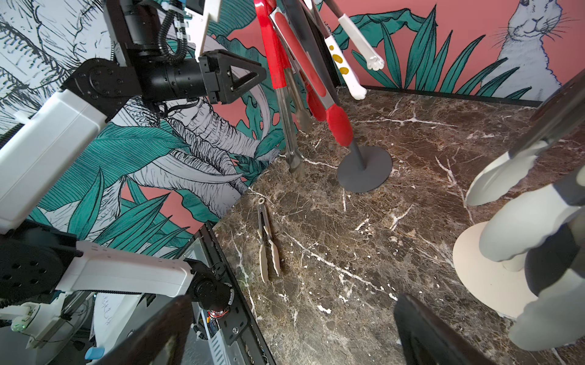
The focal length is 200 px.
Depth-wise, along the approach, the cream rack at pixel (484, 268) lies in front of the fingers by 177 millimetres.
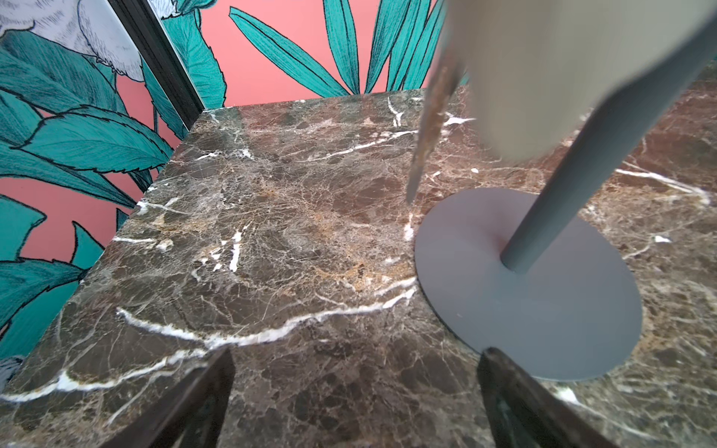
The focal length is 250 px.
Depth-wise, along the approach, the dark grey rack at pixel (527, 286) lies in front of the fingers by 67 millimetres.
